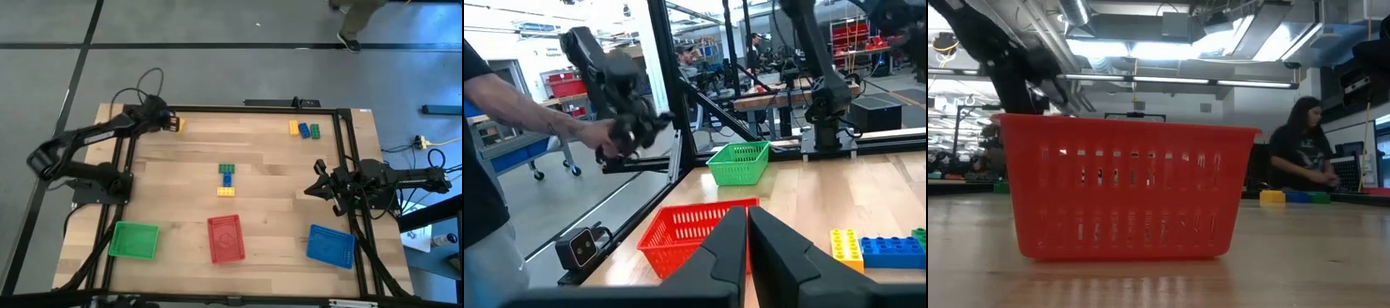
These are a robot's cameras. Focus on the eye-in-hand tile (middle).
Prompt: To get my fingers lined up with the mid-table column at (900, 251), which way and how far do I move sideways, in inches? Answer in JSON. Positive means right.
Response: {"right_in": 7}

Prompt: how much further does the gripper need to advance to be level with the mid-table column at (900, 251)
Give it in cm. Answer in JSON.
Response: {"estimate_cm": 19}

